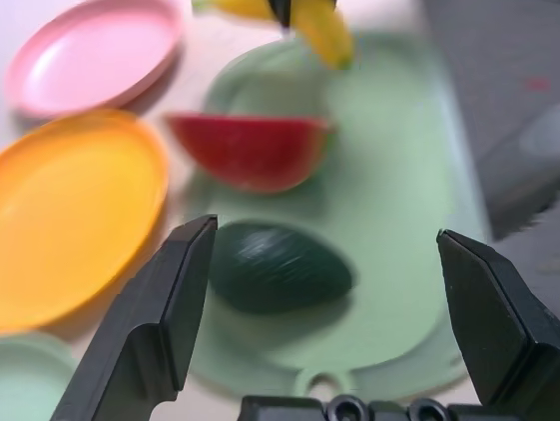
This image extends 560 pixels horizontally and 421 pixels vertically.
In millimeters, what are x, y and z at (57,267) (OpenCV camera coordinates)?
(-180, 46, 325)

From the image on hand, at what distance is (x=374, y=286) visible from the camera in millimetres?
262

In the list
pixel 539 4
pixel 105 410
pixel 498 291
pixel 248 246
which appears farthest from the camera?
pixel 539 4

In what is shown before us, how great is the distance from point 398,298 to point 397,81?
0.208 metres

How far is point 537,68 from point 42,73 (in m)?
1.475

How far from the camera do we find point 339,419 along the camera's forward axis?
5.9cm

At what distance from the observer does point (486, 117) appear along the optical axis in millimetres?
1271

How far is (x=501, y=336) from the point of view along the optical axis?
0.278ft

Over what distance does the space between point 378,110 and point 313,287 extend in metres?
0.192

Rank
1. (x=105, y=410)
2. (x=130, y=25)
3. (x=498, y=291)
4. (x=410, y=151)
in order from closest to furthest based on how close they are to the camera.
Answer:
1. (x=105, y=410)
2. (x=498, y=291)
3. (x=410, y=151)
4. (x=130, y=25)

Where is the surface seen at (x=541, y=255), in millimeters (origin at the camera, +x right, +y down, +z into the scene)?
(709, 122, 1034)

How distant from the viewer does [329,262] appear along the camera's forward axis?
0.770ft

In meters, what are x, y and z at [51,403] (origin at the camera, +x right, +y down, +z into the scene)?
(-0.152, 0.129, 0.265)

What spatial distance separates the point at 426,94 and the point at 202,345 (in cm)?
27.7

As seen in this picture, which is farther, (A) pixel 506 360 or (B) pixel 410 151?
(B) pixel 410 151

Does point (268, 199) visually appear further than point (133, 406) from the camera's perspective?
Yes

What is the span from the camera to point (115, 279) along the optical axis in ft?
0.983

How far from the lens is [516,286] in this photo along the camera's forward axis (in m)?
0.088

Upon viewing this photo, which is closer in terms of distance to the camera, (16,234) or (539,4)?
(16,234)

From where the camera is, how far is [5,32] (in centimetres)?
55.8

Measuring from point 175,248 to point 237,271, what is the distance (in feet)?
0.392

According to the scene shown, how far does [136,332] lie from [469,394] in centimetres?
20.9

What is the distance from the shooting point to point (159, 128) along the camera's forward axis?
0.396 m
